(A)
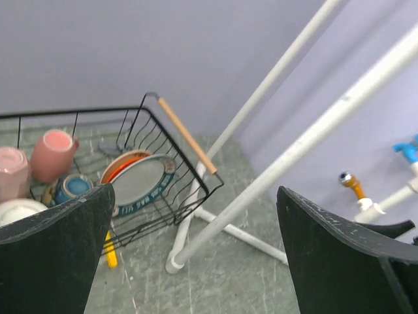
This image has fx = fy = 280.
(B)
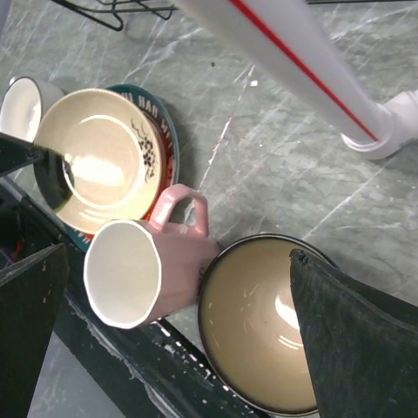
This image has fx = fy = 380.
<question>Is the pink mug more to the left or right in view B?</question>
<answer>left</answer>
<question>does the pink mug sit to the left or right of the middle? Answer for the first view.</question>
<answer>left</answer>
